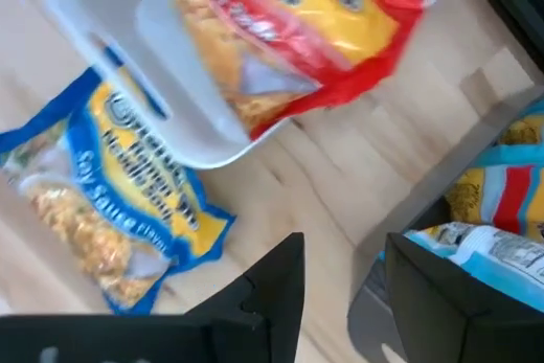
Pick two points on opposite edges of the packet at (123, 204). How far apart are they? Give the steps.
Real span ~ 13.4 cm
Edge pixels: (44, 109), (179, 271)
Span in pixels = sqrt((179 - 44)**2 + (271 - 109)**2) = 211 px
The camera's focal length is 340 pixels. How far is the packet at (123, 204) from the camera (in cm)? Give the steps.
Depth = focal length * real span / span in pixels = 340 * 13.4 / 211 = 21.6 cm
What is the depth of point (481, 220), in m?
0.185
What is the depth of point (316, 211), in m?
0.242
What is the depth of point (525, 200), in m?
0.163
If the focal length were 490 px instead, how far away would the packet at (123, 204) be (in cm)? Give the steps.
Depth = focal length * real span / span in pixels = 490 * 13.4 / 211 = 31.1 cm
